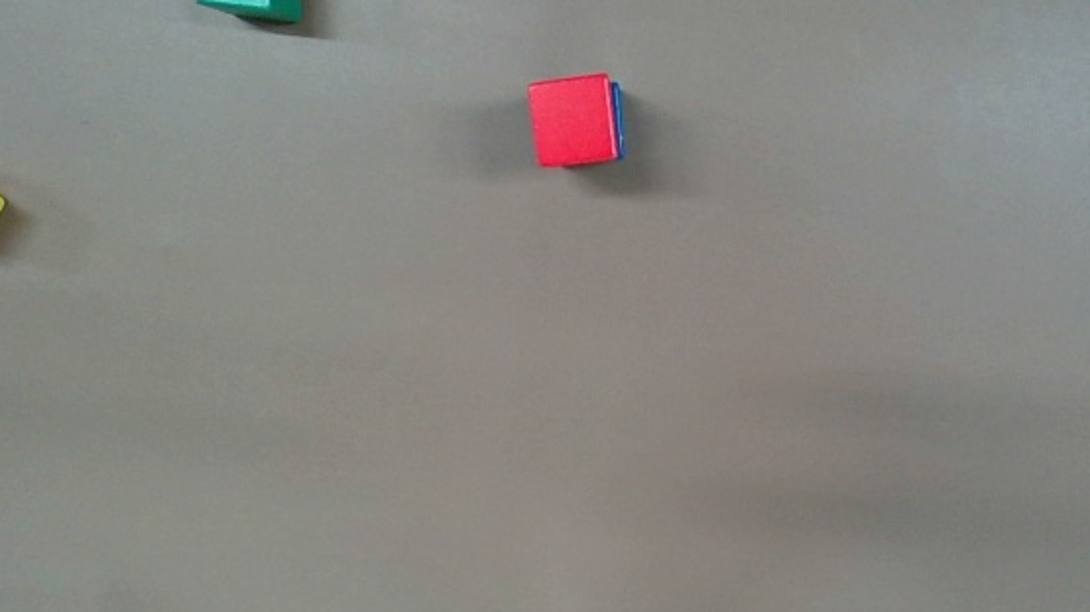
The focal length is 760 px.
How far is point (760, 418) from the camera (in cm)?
61.9
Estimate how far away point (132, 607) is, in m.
0.69
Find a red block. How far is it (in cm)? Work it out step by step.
Location: (575, 111)
Edge pixels: (570, 77), (583, 164)
Apparent span = sqrt((583 - 570)^2 + (164 - 77)^2) = 88 px
Physical span ≈ 5.2 cm
Depth = focal length * physical span / apparent span = 760 * 5.2 / 88 = 44.9 cm
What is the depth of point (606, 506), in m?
0.65
